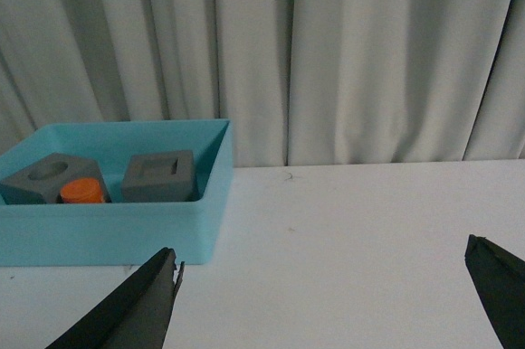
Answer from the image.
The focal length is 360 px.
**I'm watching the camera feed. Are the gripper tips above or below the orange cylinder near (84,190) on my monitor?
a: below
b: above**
a

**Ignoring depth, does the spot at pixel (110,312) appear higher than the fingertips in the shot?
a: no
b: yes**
a

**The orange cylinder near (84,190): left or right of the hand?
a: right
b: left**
b

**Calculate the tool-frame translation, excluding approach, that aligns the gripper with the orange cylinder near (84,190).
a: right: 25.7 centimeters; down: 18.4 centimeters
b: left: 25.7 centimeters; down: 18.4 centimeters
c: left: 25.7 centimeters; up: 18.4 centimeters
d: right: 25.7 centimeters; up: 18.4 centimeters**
b

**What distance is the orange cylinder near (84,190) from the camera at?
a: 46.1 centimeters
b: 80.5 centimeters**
a

